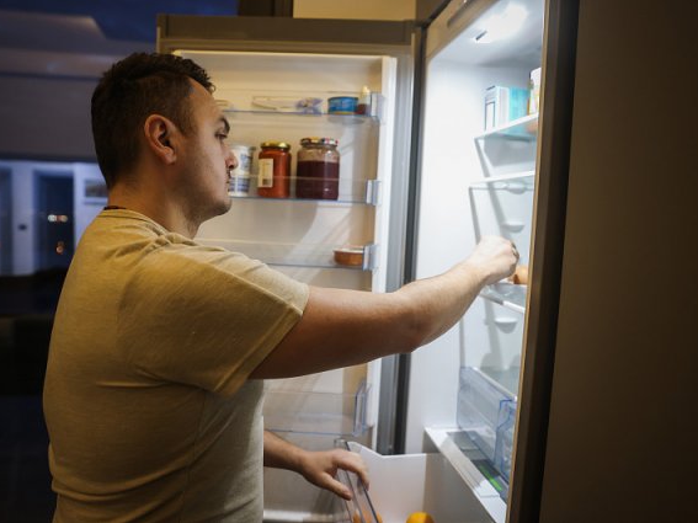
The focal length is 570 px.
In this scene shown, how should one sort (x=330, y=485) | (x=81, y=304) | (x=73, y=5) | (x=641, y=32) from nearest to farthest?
1. (x=641, y=32)
2. (x=81, y=304)
3. (x=330, y=485)
4. (x=73, y=5)

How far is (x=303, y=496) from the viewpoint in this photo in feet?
5.69

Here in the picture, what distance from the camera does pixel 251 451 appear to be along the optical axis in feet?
3.33

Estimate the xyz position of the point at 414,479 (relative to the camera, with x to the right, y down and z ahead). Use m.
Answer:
(0.18, 0.59, 1.56)

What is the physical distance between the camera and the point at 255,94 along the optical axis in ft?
5.41

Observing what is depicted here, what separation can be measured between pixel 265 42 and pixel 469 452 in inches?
48.5

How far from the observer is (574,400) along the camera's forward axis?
0.83 meters

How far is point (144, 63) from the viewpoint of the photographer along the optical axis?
103 cm

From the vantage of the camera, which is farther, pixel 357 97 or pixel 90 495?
pixel 357 97

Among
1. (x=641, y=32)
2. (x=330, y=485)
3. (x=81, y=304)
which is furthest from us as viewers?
(x=330, y=485)

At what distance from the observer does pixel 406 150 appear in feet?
5.18

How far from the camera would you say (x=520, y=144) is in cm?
160

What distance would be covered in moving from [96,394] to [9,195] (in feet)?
7.14

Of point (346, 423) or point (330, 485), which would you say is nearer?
point (330, 485)

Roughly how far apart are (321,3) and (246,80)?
394 millimetres

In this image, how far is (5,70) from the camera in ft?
8.04

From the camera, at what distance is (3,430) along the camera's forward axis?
280cm

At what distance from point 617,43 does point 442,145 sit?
2.84 feet

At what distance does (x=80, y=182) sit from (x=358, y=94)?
1.61 m

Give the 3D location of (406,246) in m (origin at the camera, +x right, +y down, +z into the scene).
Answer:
(0.17, -0.04, 1.65)

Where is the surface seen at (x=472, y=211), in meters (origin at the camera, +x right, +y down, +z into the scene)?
(0.35, -0.15, 1.64)

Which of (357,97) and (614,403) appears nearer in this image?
(614,403)

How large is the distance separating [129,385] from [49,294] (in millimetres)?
2183
